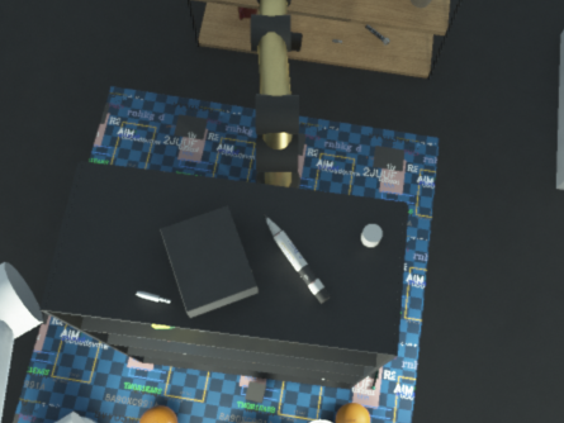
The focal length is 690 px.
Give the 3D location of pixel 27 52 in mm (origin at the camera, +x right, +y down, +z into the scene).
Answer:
(-849, -531, 2312)

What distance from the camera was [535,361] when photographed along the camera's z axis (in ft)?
6.572

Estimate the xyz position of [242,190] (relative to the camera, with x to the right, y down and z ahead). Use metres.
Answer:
(-0.048, -0.026, 0.850)

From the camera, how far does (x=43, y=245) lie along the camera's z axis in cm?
211.0

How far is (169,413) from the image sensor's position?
4.275 ft

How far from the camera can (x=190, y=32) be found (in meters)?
2.338

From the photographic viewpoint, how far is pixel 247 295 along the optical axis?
0.804 meters

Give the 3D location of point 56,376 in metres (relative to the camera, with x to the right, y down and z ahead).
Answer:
(-0.437, 0.319, 1.374)

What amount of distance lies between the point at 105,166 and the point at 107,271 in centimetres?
13.3

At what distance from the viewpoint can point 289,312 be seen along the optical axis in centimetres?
80.4

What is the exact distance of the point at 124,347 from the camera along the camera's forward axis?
47.64 inches

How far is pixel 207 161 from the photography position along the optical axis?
1.512 meters

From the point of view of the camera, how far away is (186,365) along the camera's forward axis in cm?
137.4
